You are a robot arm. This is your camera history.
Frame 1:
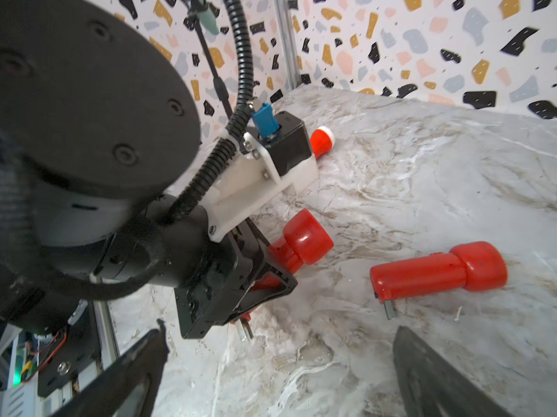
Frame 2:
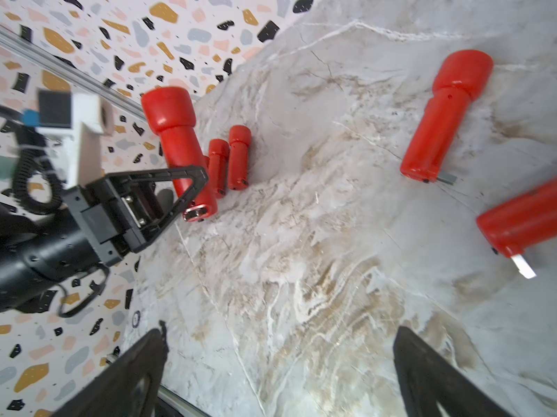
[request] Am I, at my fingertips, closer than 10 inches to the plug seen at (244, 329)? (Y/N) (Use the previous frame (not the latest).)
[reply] Y
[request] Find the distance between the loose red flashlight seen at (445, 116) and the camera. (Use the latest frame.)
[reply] roughly 9.2 inches
